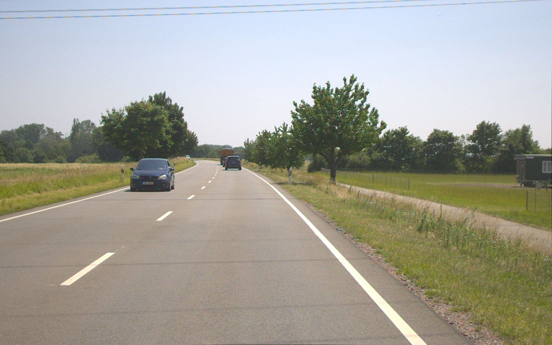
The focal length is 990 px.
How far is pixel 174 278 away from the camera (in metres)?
12.3

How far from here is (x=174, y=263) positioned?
46.0ft

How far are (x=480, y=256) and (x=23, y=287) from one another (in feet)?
27.0

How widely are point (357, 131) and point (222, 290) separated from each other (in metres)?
46.0

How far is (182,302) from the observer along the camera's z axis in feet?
33.6

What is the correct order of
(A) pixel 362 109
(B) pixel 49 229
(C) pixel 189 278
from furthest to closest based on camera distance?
(A) pixel 362 109
(B) pixel 49 229
(C) pixel 189 278

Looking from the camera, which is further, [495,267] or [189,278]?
[495,267]

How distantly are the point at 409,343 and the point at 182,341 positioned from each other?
1882mm

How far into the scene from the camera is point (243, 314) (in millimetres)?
9548

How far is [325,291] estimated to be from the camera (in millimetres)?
11322

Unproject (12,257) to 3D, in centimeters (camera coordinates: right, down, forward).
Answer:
(-389, 130, 1465)

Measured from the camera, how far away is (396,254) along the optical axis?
49.9 feet

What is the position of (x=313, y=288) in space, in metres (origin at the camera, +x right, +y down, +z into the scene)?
(0.46, 1.39, 11.51)

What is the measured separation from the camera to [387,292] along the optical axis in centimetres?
1119

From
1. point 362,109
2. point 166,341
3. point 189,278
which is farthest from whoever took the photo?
point 362,109

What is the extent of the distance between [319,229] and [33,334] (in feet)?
41.5

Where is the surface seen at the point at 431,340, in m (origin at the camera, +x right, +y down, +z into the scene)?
(1.31, 1.42, 8.22)

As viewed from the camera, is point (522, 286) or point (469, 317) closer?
point (469, 317)

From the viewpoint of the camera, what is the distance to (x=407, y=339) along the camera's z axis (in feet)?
27.2

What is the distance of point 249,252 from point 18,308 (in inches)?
240

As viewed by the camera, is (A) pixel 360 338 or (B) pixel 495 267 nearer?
(A) pixel 360 338

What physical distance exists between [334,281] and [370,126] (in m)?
47.4

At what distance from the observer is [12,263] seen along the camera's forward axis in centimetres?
1392
